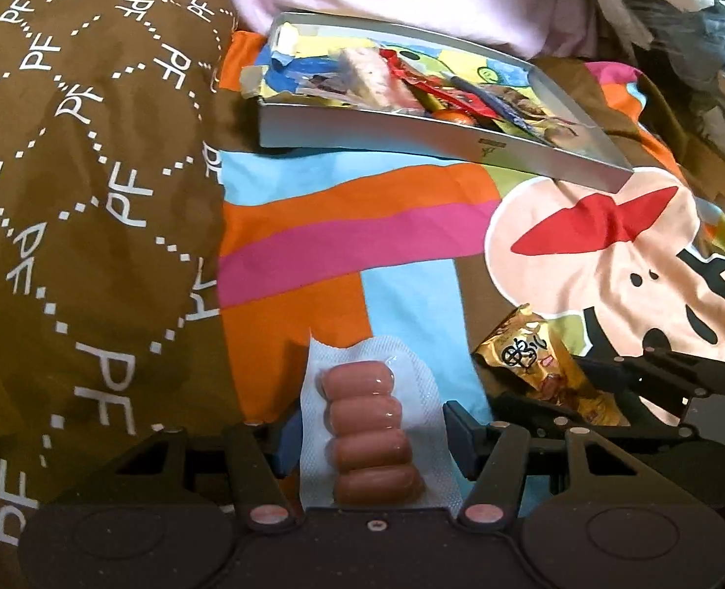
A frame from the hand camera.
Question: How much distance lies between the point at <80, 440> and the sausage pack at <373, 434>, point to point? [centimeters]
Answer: 10.7 centimeters

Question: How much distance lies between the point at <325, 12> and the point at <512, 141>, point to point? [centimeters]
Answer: 27.7 centimeters

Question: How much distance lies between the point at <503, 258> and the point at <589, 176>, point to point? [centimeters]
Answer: 15.2 centimeters

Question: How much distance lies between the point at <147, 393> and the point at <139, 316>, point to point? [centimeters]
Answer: 3.1 centimeters

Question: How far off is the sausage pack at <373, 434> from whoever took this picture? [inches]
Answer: 5.2 inches

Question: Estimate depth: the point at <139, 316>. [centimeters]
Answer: 12.8 centimeters

